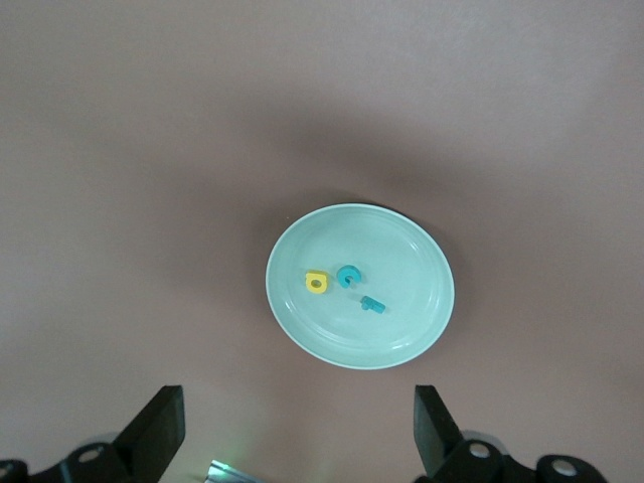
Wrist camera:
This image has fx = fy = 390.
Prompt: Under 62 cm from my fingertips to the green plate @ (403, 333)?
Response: yes

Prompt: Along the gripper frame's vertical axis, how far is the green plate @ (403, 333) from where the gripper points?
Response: 5.9 cm down

